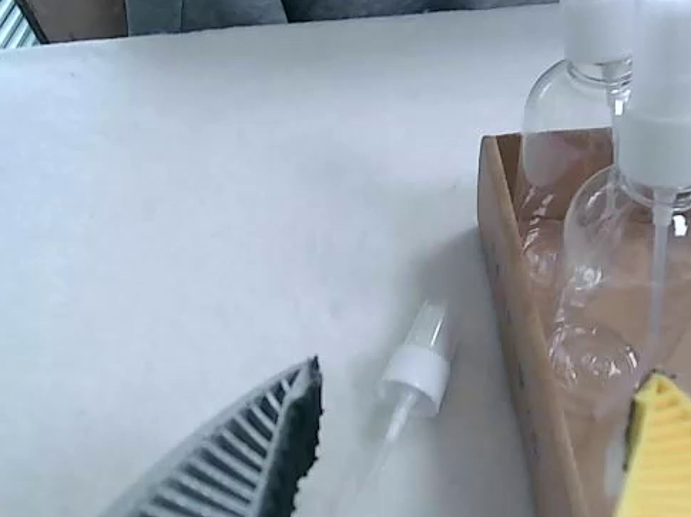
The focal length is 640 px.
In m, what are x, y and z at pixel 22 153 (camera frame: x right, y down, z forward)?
(-0.166, -0.054, 0.338)

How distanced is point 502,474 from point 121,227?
0.195 meters

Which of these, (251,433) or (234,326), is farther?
(234,326)

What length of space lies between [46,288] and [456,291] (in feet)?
0.572

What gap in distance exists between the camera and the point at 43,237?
301mm

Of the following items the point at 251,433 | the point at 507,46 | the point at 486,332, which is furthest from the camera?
the point at 507,46

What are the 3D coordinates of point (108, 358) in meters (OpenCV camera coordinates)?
(-0.092, 0.039, 0.257)

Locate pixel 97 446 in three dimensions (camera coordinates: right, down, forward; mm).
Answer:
(-89, 67, 237)

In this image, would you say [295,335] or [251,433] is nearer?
[251,433]

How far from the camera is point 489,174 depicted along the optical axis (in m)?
0.233

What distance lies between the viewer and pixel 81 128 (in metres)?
0.344

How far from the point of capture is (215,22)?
427 mm

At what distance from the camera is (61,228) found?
30.2 cm

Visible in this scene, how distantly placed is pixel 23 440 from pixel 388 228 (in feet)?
0.526

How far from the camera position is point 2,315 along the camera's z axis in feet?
0.913

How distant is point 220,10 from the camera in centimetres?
42.2

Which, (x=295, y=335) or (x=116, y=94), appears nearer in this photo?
(x=295, y=335)

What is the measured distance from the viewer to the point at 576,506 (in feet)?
0.504

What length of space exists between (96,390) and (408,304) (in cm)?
12.3

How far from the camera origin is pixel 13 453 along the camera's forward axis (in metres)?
0.241

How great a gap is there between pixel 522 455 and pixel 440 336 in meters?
0.047

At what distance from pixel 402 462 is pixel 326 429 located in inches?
1.14

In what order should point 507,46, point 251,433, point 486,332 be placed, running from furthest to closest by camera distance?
point 507,46 → point 486,332 → point 251,433
